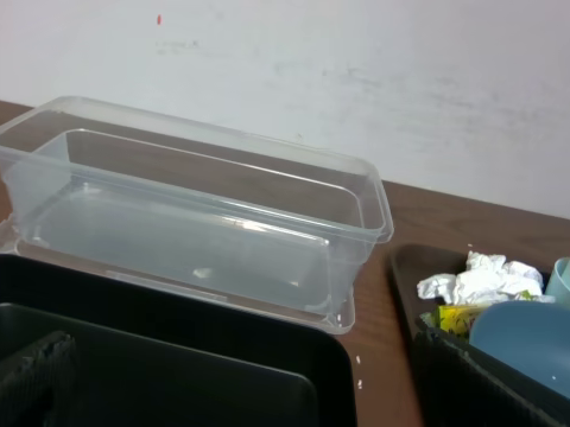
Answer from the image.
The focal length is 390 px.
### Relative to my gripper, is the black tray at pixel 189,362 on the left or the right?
left

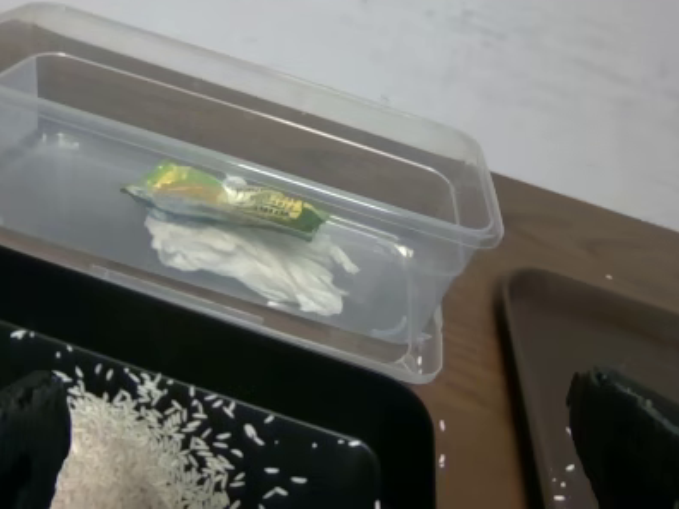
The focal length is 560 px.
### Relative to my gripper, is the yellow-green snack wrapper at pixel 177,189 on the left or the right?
left

